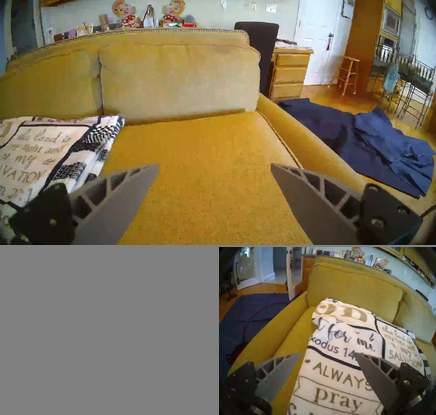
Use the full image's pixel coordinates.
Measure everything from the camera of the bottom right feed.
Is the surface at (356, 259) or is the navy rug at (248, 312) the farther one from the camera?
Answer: the surface at (356, 259)
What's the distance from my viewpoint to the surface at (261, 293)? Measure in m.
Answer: 1.72 meters
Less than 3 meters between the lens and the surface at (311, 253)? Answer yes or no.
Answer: yes
